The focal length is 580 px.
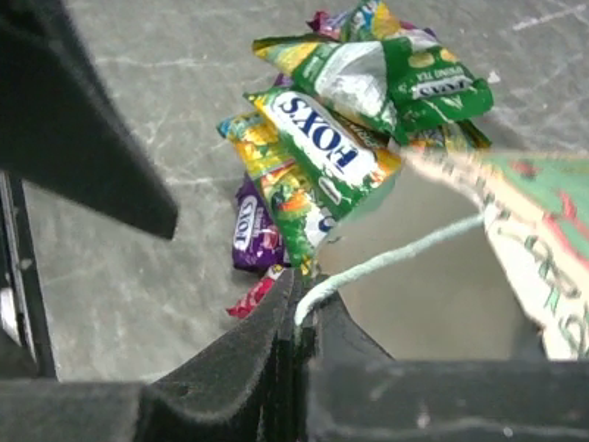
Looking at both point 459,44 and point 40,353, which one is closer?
point 40,353

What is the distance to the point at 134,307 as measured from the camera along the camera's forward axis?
46.3 cm

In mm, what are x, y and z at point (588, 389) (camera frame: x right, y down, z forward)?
(22, 13, 42)

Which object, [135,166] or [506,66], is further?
[506,66]

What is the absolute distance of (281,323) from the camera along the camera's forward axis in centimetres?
11.1

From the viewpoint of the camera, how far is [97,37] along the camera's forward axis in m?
0.594

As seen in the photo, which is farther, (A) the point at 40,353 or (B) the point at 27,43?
(A) the point at 40,353

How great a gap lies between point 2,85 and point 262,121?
27.2 cm

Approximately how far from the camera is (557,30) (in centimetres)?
53.8

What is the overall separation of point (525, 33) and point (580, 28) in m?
0.054

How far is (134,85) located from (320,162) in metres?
0.251

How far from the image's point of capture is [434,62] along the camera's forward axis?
41.3 centimetres

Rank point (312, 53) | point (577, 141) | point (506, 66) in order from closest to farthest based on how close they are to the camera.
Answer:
point (312, 53) → point (577, 141) → point (506, 66)

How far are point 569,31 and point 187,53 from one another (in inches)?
14.62

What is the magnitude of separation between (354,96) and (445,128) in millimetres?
86

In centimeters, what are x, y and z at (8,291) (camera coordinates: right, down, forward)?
(-23.1, 5.7, 48.0)

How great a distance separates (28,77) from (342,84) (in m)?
0.244

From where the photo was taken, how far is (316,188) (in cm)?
40.9

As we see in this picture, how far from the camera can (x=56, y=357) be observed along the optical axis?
0.453 metres

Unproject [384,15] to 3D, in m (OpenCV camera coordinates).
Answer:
(0.072, -0.165, 0.457)

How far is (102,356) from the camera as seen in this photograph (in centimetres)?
44.9

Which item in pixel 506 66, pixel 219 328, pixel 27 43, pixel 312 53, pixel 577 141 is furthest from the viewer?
pixel 506 66

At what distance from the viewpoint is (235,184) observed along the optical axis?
50.1 cm
